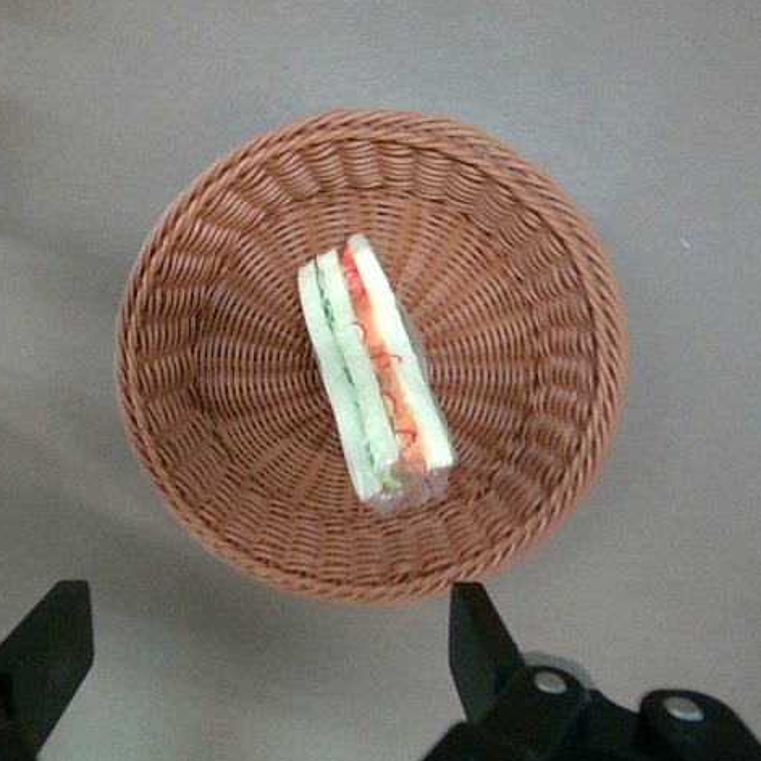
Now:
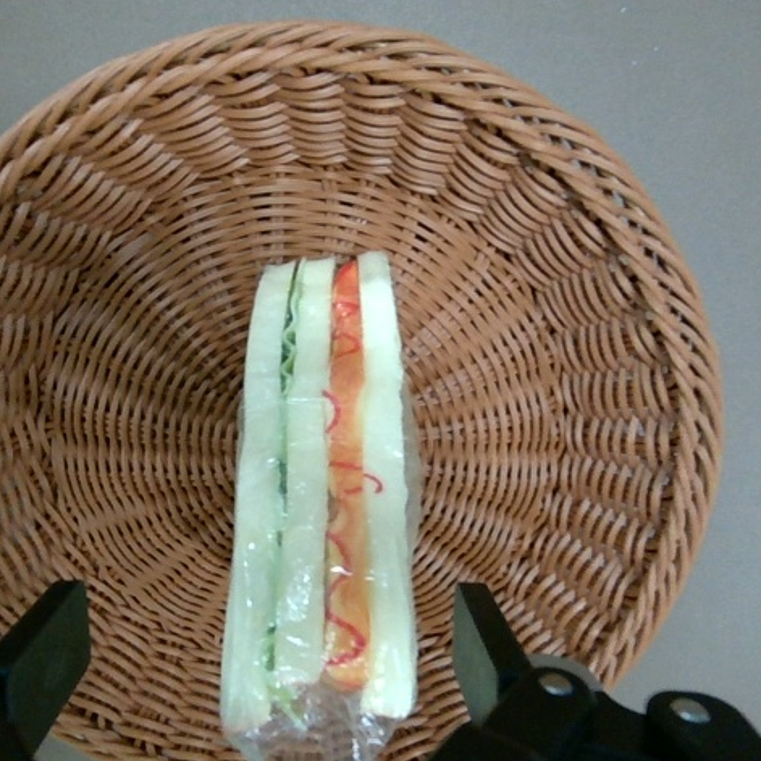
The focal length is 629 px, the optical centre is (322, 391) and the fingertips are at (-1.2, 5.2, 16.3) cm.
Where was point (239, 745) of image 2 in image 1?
[373, 505]
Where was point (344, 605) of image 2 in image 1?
[400, 421]
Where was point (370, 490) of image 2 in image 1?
[395, 362]
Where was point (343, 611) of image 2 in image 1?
[400, 425]
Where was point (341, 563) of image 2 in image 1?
[392, 402]
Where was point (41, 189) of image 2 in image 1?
[163, 279]
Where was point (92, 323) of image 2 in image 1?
[214, 343]
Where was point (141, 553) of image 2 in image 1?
[294, 472]
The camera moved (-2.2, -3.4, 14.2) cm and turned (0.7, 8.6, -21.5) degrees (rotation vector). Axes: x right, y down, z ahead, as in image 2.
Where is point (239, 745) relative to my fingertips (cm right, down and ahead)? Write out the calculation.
Same point in image 1: (373, 505)
Lens distortion: small
Without the rotation = (373, 505) rotated by (-0.7, -8.6, 21.5) degrees = (233, 507)
Disparity in y = 507 - 745 = -238 px
Pixels from centre = 507 - 391 = 116 px
Depth = (focal length · move down - pixels from centre · move ahead) / disparity = (629 · (-3.4) - 116 · 14.2) / (-238) = (-2138.6 - 1647.2) / (-238) = -3785.8 / (-238) = 15.9 cm
Right of the camera = (x - centre x) · depth / focal length = (239 - 322) · 15.9 / 629 = -2.1 cm
Down from the camera = (y - centre y) · depth / focal length = (745 - 391) · 15.9 / 629 = 8.9 cm
Offset = (right, down, depth) - fingertips = (-2.1, 8.9, 15.9) - (-1.2, 5.2, 16.3) = (-0.9, 3.7, -0.4) cm
If I closed now, would that point be between the fingertips? no
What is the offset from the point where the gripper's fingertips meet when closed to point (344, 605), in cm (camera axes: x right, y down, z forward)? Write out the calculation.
Same point in image 1: (400, 421)
Lens distortion: small
Without the rotation = (400, 421) rotated by (-0.7, -8.6, 21.5) degrees = (290, 437)
Disparity in y = 437 - 605 = -168 px
Pixels from centre = 437 - 391 = 46 px
Depth = (focal length · move down - pixels from centre · move ahead) / disparity = (629 · (-3.4) - 46 · 14.2) / (-168) = (-2138.6 - 653.2) / (-168) = -2791.8 / (-168) = 16.6 cm
Right of the camera = (x - centre x) · depth / focal length = (344 - 322) · 16.6 / 629 = 0.6 cm
Down from the camera = (y - centre y) · depth / focal length = (605 - 391) · 16.6 / 629 = 5.6 cm
Offset = (right, down, depth) - fingertips = (0.6, 5.6, 16.6) - (-1.2, 5.2, 16.3) = (1.8, 0.4, 0.3) cm
If I closed now, would that point be between the fingertips? yes
